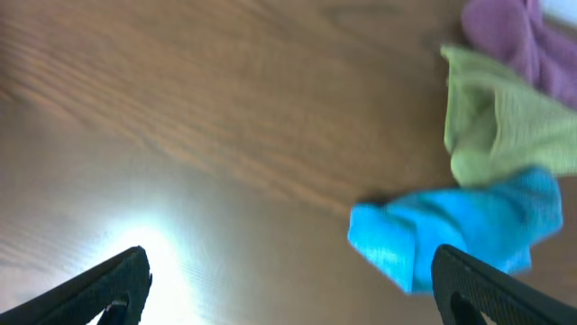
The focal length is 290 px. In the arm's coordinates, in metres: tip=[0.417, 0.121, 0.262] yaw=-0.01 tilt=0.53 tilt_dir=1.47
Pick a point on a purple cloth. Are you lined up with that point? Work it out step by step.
Purple cloth: at (508, 32)
Going straight down, the gripper lands at: (276, 210)
Gap right in the image: about 0.269 m
Gap up in the image: about 0.209 m
Image right, in the arm's axes = (cos(yaw), sin(yaw)) = (cos(-0.01), sin(-0.01)) = (1.000, -0.010)
Image up, in the arm's axes = (-sin(yaw), cos(yaw)) = (0.010, 1.000)
Move = gap right * image right + gap up * image up = 0.269 * (1.000, -0.010) + 0.209 * (0.010, 1.000) = (0.271, 0.206) m
Target = tip + move = (0.417, 0.121) + (0.271, 0.206) = (0.688, 0.327) m
Length of the move = sqrt(0.271^2 + 0.206^2) = 0.340 m
Lined up (within 0.02 m)? 0.340 >= 0.02, so no
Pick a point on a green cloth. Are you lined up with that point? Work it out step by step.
Green cloth: at (509, 127)
Going straight down, the gripper lands at: (276, 210)
Gap right in the image: about 0.231 m
Gap up in the image: about 0.087 m
Image right, in the arm's axes = (cos(yaw), sin(yaw)) = (cos(-0.01), sin(-0.01)) = (1.000, -0.010)
Image up, in the arm's axes = (-sin(yaw), cos(yaw)) = (0.010, 1.000)
Move = gap right * image right + gap up * image up = 0.231 * (1.000, -0.010) + 0.087 * (0.010, 1.000) = (0.232, 0.085) m
Target = tip + move = (0.417, 0.121) + (0.232, 0.085) = (0.649, 0.206) m
Length of the move = sqrt(0.232^2 + 0.085^2) = 0.247 m
Lined up (within 0.02 m)? 0.247 >= 0.02, so no
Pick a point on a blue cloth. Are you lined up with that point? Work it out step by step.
Blue cloth: at (491, 220)
Going straight down, the gripper lands at: (276, 210)
Gap right in the image: about 0.242 m
Gap up in the image: about -0.009 m
Image right, in the arm's axes = (cos(yaw), sin(yaw)) = (cos(-0.01), sin(-0.01)) = (1.000, -0.010)
Image up, in the arm's axes = (-sin(yaw), cos(yaw)) = (0.010, 1.000)
Move = gap right * image right + gap up * image up = 0.242 * (1.000, -0.010) + (-0.009) * (0.010, 1.000) = (0.242, -0.011) m
Target = tip + move = (0.417, 0.121) + (0.242, -0.011) = (0.659, 0.110) m
Length of the move = sqrt(0.242^2 + (-0.011)^2) = 0.242 m
Lined up (within 0.02 m)? 0.242 >= 0.02, so no
